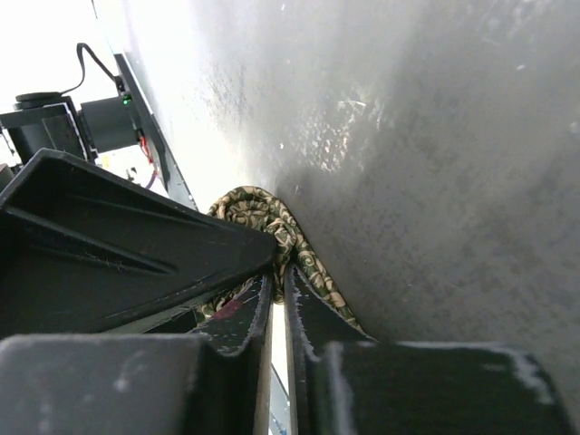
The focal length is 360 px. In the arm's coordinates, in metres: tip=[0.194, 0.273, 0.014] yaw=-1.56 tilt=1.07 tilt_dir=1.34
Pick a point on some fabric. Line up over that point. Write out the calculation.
Fabric: pixel (248, 206)
Spot straight below the gripper: (294, 263)
Gap right in the image ~ -0.018 m
Gap up in the image ~ 0.022 m
Image right, in the arm's axes = (cos(yaw), sin(yaw)) = (cos(-1.56), sin(-1.56)) = (0.011, -1.000)
Image up, in the arm's axes = (-sin(yaw), cos(yaw)) = (1.000, 0.011)
Move = gap right * image right + gap up * image up = -0.018 * (0.011, -1.000) + 0.022 * (1.000, 0.011) = (0.022, 0.018) m
Goal = tip + move = (0.194, 0.273) + (0.022, 0.018) = (0.216, 0.291) m
Distance to move = sqrt(0.022**2 + 0.018**2) = 0.028 m
Lined up already (within 0.02 m)? 0.028 >= 0.02, so no
